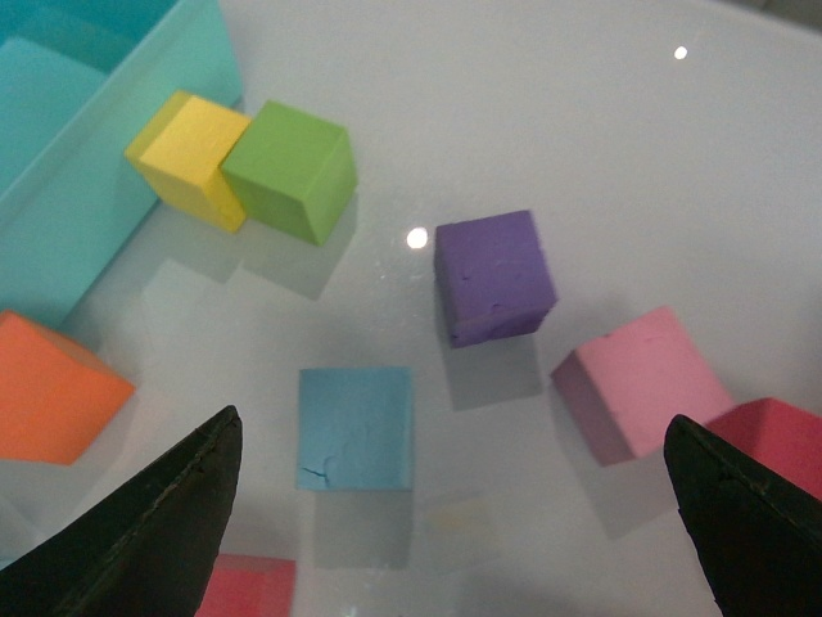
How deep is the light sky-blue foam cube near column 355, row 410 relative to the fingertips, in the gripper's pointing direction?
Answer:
about 12.5 cm
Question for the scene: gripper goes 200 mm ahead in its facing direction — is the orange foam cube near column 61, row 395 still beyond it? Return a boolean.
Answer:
false
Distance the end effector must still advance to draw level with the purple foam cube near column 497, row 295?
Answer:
about 17.1 cm
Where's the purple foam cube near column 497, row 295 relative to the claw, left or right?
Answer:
right
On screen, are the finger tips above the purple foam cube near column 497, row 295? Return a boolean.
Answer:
false
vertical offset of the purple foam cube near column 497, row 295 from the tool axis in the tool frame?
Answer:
6.1 cm down
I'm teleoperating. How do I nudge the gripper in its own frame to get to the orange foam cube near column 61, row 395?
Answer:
20.0 cm to the left; 10.7 cm down; 14.1 cm forward
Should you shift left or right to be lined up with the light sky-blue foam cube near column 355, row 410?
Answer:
left
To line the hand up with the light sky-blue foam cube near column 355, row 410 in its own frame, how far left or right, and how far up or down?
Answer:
3.7 cm to the left; 10.3 cm down
